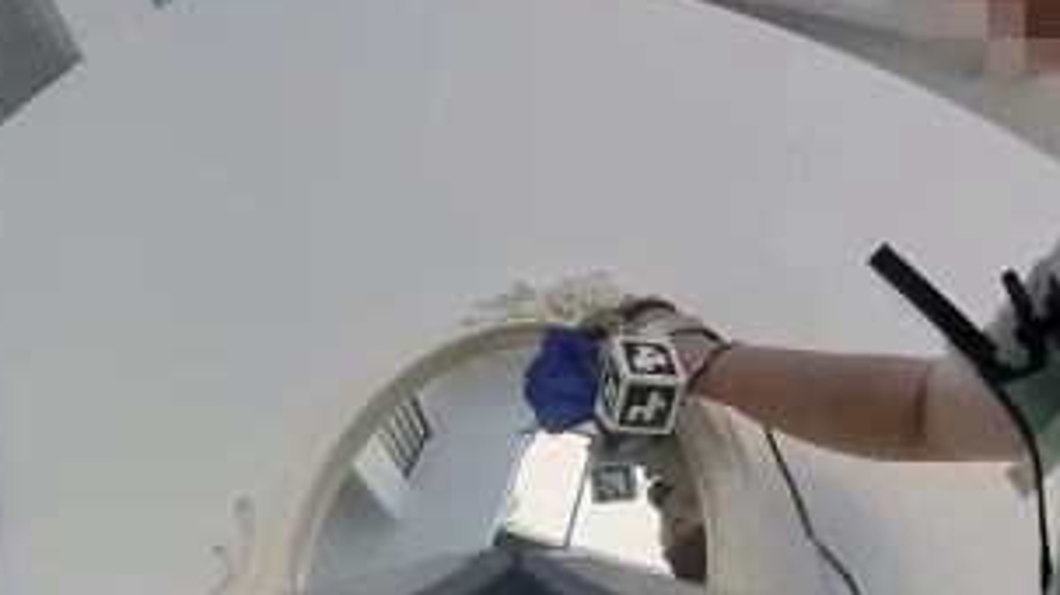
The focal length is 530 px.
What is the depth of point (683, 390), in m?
0.502
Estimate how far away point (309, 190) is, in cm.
99.5
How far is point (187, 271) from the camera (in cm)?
88.1
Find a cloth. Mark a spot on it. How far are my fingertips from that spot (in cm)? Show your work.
Where the fingertips would meet: at (539, 534), depth ≈ 11.0 cm
Cloth: at (557, 383), depth ≈ 63.5 cm
Ahead = object depth − fingertip depth = 63.5 − 11.0 = 52.5 cm
Right of the fingertips ≈ 5.9 cm
Down from the fingertips ≈ 5.8 cm
Straight-line distance = √(ahead² + right² + down²) = √(52.5² + 5.9² + 5.8²) = 53.1 cm
